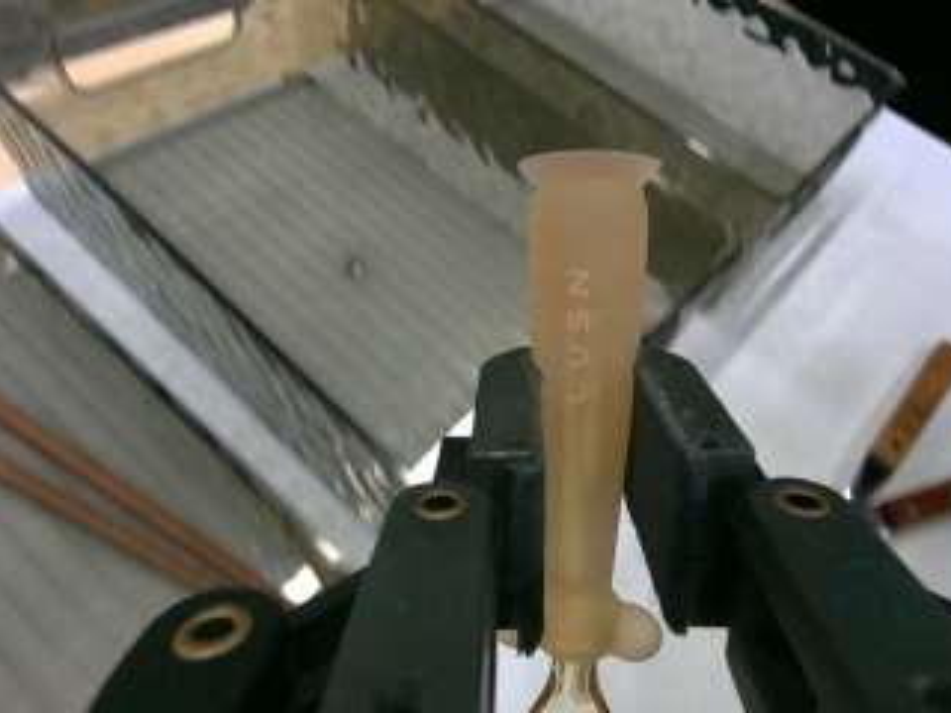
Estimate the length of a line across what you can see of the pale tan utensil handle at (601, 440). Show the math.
Real size ≈ 7.0 cm
Edges: (589, 149), (611, 654)
Apparent size = √((611 - 589)² + (654 - 149)²) = 505 px
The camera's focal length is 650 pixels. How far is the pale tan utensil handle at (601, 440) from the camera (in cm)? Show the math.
Depth = focal length × real size / apparent size = 650 × 7.0 / 505 = 9.0 cm
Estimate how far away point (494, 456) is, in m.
0.07
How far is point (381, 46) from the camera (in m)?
0.31
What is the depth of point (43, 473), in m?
0.21
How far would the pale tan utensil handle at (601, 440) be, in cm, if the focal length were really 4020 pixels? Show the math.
Depth = focal length × real size / apparent size = 4020 × 7.0 / 505 = 55.7 cm
